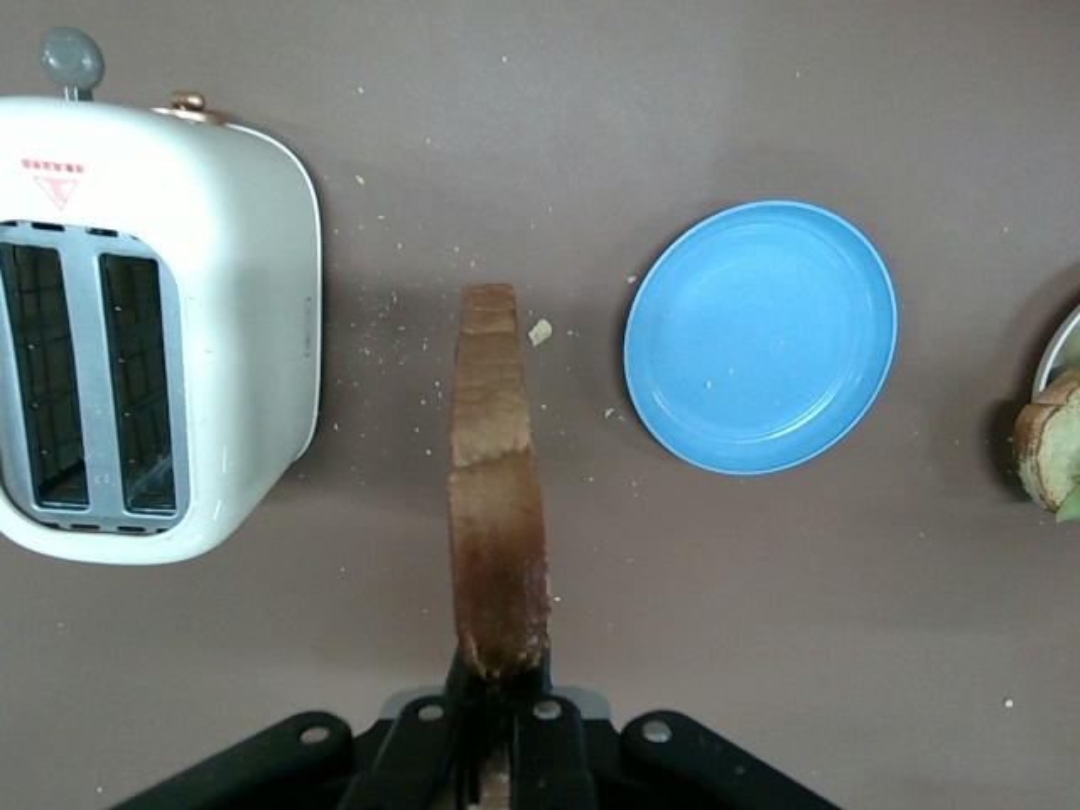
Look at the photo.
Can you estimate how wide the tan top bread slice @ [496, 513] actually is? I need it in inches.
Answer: Width-wise, the tan top bread slice @ [496, 513] comes in at 0.7 inches.
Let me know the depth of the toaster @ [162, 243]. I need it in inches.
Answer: The distance between the lens and the toaster @ [162, 243] is 11.1 inches.
